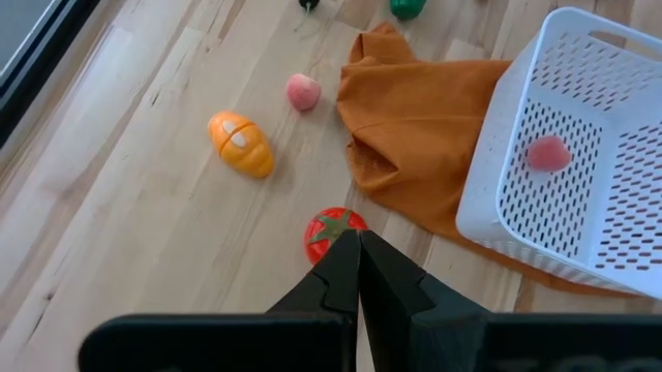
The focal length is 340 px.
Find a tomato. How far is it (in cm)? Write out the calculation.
Location: (336, 218)
Endpoints: (305, 246), (355, 212)
Span in the image = √((355 - 305)² + (246 - 212)²) = 60 px
Actual span ≈ 4.8 cm
Distance from the camera = focal length · actual span / span in the image = 340 · 4.8 / 60 = 27.2 cm
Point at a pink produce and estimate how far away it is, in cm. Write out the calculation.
Location: (550, 156)
Endpoints: (549, 135), (549, 171)
Span in the image = 171 - 135 = 36 px
Actual span ≈ 3.2 cm
Distance from the camera = focal length · actual span / span in the image = 340 · 3.2 / 36 = 30.2 cm
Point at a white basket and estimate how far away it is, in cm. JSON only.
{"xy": [571, 220], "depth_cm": 30.8}
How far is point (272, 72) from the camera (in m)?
0.34
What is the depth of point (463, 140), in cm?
31.5
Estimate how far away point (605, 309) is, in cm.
30.0
